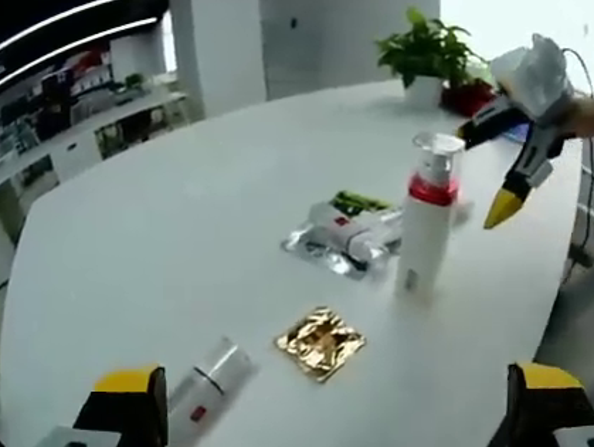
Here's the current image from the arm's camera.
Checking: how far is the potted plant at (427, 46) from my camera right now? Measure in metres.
0.828 m
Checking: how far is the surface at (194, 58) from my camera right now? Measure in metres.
2.241 m
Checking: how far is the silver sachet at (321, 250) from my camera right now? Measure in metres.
0.371 m
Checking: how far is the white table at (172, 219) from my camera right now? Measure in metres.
0.479 m
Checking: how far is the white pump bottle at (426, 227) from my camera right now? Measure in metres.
0.237 m
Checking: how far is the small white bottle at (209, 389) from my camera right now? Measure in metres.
0.206 m
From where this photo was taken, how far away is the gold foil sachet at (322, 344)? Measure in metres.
0.259 m
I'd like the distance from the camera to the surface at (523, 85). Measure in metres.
0.194 m
